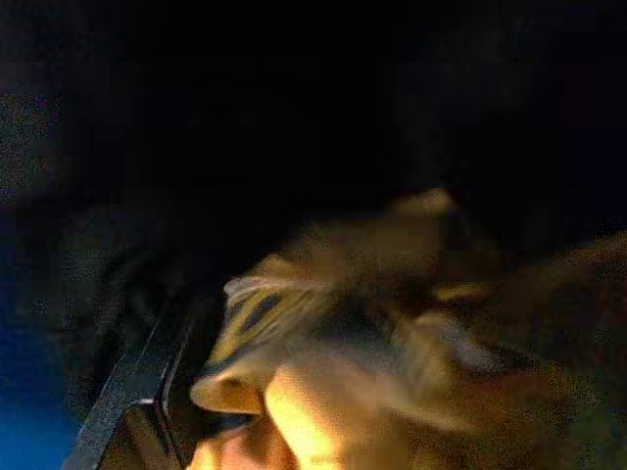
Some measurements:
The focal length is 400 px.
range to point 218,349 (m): 0.076
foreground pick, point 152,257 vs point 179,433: point 179,433
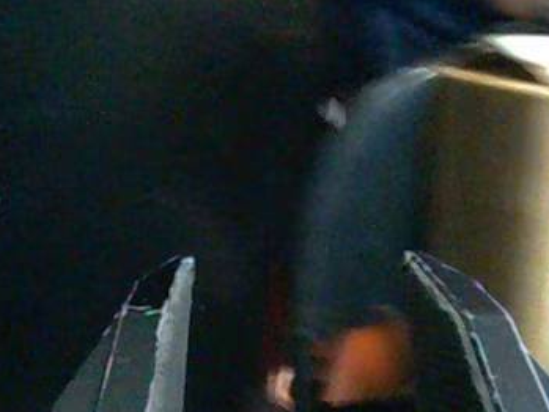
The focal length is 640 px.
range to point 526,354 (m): 0.081
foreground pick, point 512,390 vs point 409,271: point 512,390
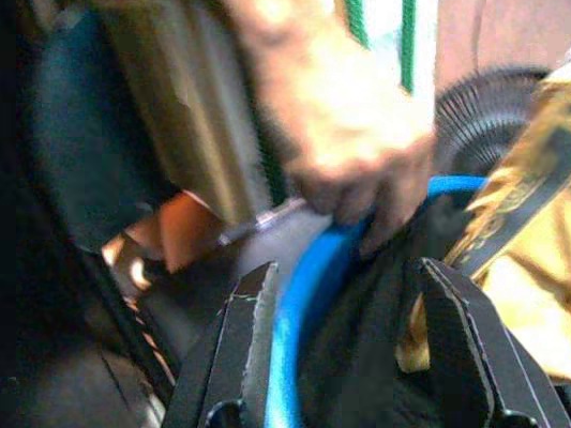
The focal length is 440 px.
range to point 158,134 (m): 0.316
